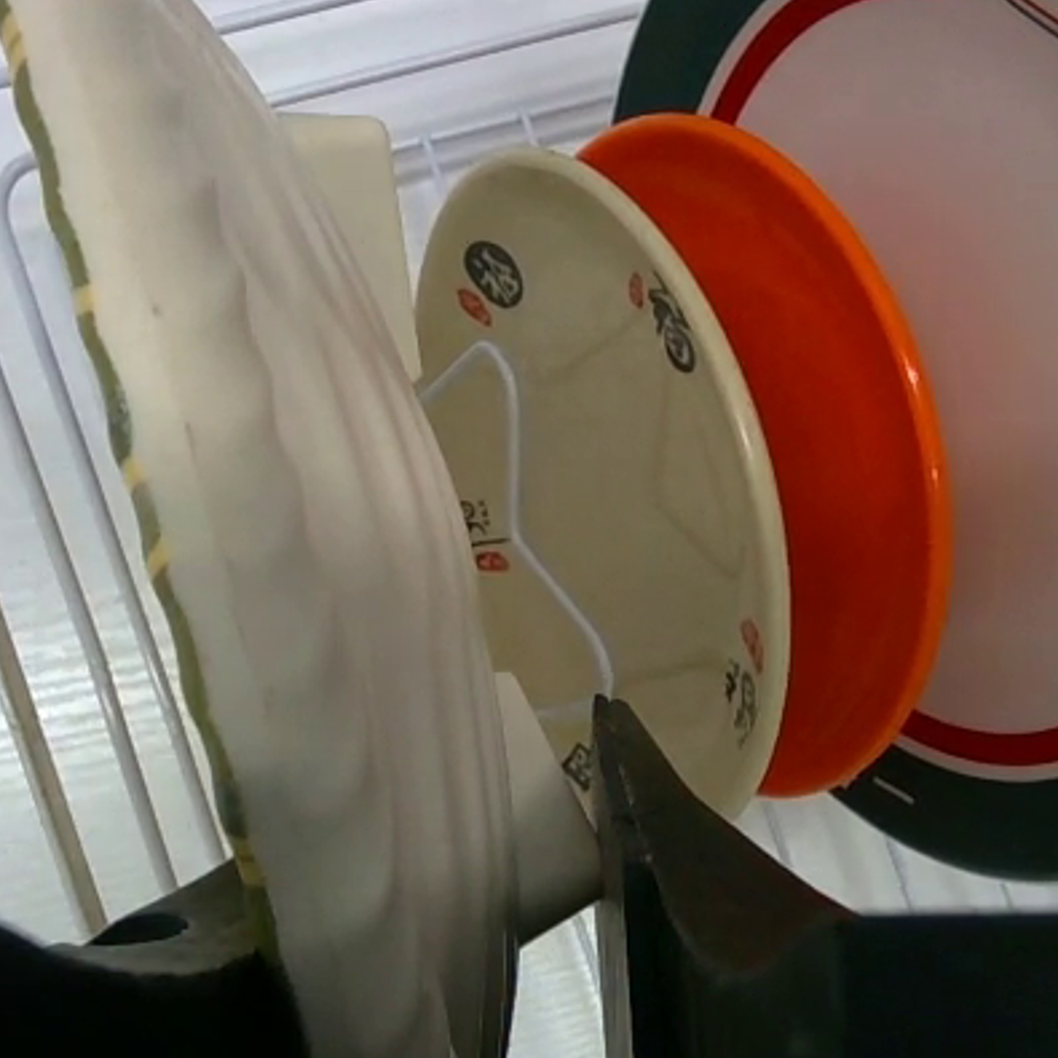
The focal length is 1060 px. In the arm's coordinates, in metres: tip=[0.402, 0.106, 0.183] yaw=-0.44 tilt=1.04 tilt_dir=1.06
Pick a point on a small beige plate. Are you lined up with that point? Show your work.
Small beige plate: at (593, 419)
Spot straight below the gripper: (522, 731)
Gap right in the image ≈ 0.019 m
Gap up in the image ≈ 0.063 m
Image right, in the arm's axes = (cos(yaw), sin(yaw)) = (cos(-0.44), sin(-0.44)) = (0.905, -0.426)
Image up, in the arm's axes = (-sin(yaw), cos(yaw)) = (0.426, 0.905)
Move = gap right * image right + gap up * image up = 0.019 * (0.905, -0.426) + 0.063 * (0.426, 0.905) = (0.044, 0.049) m
Target = tip + move = (0.402, 0.106) + (0.044, 0.049) = (0.446, 0.155) m
Distance to move = sqrt(0.044^2 + 0.049^2) = 0.066 m
Lined up (within 0.02 m)? 0.066 >= 0.02, so no
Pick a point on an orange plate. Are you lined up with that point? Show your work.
Orange plate: at (802, 298)
Spot straight below the gripper: (522, 731)
Gap right in the image ≈ 0.052 m
Gap up in the image ≈ 0.077 m
Image right, in the arm's axes = (cos(yaw), sin(yaw)) = (cos(-0.44), sin(-0.44)) = (0.905, -0.426)
Image up, in the arm's axes = (-sin(yaw), cos(yaw)) = (0.426, 0.905)
Move = gap right * image right + gap up * image up = 0.052 * (0.905, -0.426) + 0.077 * (0.426, 0.905) = (0.080, 0.048) m
Target = tip + move = (0.402, 0.106) + (0.080, 0.048) = (0.482, 0.154) m
Distance to move = sqrt(0.080^2 + 0.048^2) = 0.093 m
Lined up (within 0.02 m)? 0.093 >= 0.02, so no
